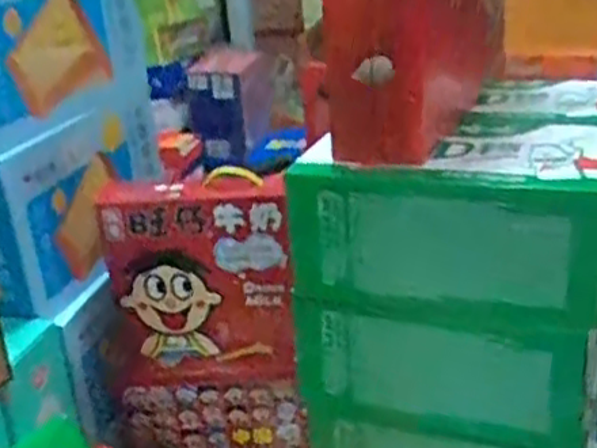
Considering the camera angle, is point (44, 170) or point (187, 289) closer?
point (44, 170)

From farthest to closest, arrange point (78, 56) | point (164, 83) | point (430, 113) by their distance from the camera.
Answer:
1. point (164, 83)
2. point (78, 56)
3. point (430, 113)

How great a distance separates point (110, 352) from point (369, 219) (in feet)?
1.931

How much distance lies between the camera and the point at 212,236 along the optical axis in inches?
46.50

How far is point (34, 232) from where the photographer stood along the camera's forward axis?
3.673 feet

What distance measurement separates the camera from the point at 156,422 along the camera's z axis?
4.243ft

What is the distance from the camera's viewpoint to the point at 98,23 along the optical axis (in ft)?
3.929

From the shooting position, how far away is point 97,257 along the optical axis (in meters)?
1.211

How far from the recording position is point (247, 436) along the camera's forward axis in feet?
4.240

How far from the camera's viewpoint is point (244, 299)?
4.052ft

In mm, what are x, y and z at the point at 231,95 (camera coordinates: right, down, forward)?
(-189, -362, 2331)

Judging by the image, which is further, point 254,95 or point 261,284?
point 254,95

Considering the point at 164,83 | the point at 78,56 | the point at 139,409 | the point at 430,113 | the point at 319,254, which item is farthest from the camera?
the point at 164,83

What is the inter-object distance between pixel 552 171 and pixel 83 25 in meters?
0.699

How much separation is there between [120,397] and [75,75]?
1.626 ft

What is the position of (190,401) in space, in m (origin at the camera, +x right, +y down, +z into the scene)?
(-0.167, 0.274, 1.281)

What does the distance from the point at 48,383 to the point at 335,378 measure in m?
0.391

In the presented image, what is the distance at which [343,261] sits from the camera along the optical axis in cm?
90.6

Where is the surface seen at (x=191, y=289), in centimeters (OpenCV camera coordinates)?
(-15.9, 9.9, 123.8)

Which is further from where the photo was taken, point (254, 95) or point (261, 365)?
point (254, 95)

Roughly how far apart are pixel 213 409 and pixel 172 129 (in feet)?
4.047

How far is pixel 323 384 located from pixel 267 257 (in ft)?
0.797

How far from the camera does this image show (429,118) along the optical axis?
41.48 inches
